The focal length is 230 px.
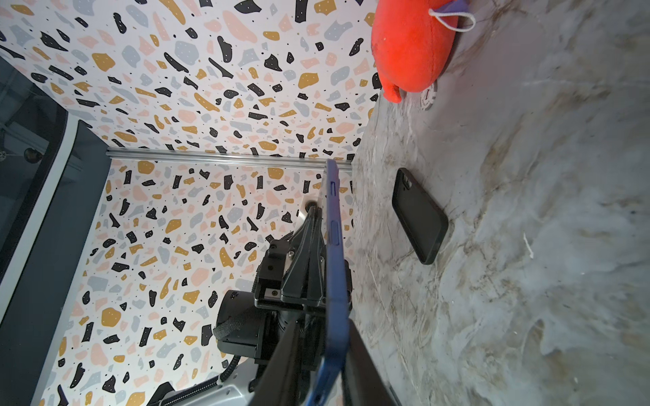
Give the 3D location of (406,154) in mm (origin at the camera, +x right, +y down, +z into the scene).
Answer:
(145, -74, 389)

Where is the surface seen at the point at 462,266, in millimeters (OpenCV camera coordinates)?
(148, 64, 239)

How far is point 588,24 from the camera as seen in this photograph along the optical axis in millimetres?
138

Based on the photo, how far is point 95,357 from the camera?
0.707 meters

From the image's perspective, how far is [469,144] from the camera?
236 millimetres

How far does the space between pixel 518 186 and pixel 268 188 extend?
80.5cm

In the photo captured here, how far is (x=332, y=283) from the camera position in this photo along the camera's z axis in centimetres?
8.7

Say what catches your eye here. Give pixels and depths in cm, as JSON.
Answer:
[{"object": "case", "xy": [334, 228], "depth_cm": 10.8}]

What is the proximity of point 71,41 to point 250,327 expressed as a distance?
0.720 meters

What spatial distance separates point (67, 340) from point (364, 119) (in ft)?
3.731

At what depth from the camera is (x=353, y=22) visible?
45.5 cm

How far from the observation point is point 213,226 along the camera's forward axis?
2.777ft

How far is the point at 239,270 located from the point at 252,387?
55.1 cm

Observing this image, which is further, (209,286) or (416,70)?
(209,286)

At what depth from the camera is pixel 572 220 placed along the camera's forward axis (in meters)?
0.141

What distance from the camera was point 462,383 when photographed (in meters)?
0.231

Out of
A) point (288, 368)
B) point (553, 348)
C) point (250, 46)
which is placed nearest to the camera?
point (288, 368)

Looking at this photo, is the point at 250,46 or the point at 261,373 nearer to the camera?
the point at 261,373
